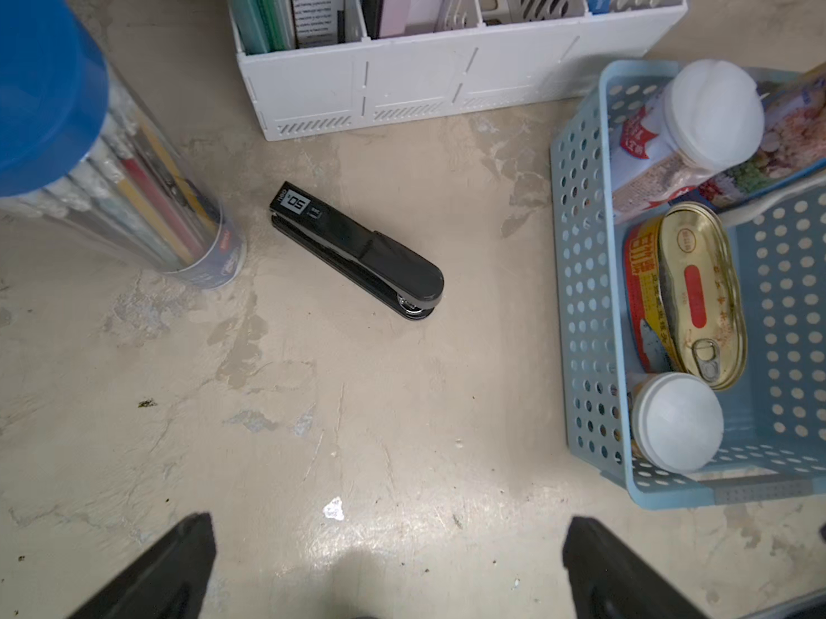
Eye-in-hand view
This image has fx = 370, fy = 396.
the blue basket at <579, 290> offset from the fingertips along pointing direction	0.220 m.
the blue basket at <579, 290> left-right offset from the fingertips	0.150 m right.
